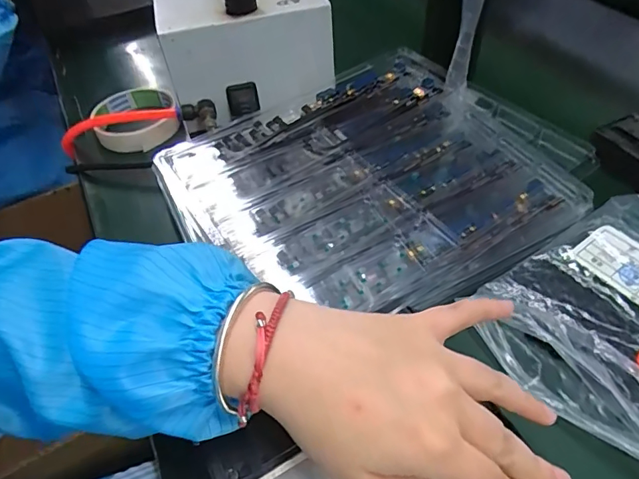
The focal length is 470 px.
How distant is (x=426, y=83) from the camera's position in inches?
16.33

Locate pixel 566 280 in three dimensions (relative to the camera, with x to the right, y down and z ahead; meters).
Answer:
(0.164, 0.027, 0.311)

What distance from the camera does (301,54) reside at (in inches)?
16.95

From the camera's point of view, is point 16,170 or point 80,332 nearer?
point 80,332

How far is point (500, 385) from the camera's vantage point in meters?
0.220

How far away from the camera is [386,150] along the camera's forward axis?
37.9 centimetres

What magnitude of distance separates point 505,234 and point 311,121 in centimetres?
18.1

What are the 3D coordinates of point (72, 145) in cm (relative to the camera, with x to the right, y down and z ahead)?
(-25.7, -9.8, 48.8)

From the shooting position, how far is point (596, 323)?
29.3 centimetres

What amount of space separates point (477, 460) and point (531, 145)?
0.252 m

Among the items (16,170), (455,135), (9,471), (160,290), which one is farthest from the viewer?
(16,170)

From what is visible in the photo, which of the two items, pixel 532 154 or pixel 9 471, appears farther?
pixel 9 471

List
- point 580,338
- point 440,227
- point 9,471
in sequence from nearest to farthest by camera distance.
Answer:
point 580,338 → point 440,227 → point 9,471

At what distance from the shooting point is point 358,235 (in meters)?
0.329

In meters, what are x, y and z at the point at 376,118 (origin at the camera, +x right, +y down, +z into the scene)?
(0.048, -0.103, 0.400)

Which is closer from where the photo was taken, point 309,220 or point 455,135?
point 309,220

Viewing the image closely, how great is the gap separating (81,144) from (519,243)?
17.01 inches

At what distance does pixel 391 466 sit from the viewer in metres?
0.191

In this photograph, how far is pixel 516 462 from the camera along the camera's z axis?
0.688ft

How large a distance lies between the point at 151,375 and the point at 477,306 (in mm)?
154

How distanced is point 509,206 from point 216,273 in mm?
219

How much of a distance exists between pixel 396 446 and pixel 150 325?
4.54 inches

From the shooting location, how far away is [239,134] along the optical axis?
39.3 cm
